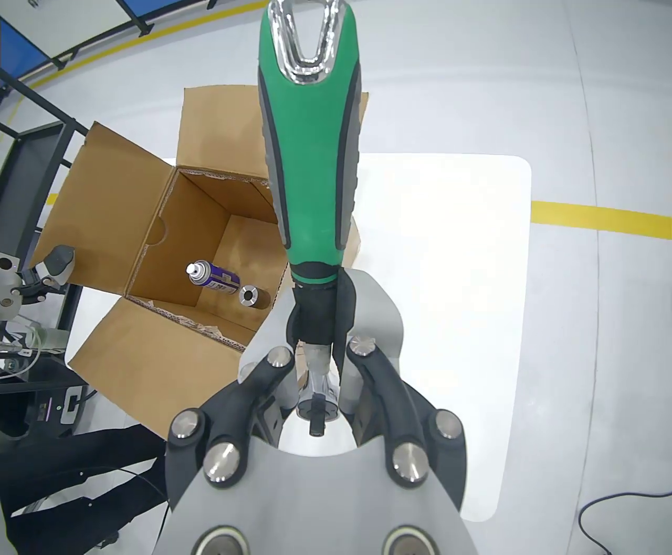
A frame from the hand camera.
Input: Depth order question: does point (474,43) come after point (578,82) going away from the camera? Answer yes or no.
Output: Yes
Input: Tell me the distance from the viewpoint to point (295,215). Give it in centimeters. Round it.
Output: Its depth is about 9 cm.
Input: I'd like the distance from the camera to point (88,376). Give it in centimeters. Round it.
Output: It's roughly 34 cm from the lens.
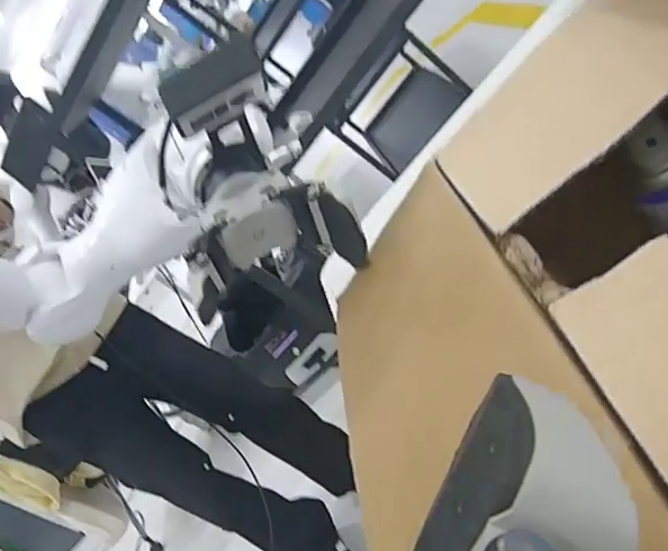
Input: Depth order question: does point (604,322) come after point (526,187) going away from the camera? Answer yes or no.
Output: No
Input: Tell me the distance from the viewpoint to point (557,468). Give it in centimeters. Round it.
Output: Its depth is about 8 cm.
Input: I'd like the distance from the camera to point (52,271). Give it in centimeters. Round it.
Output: It's roughly 56 cm from the lens.
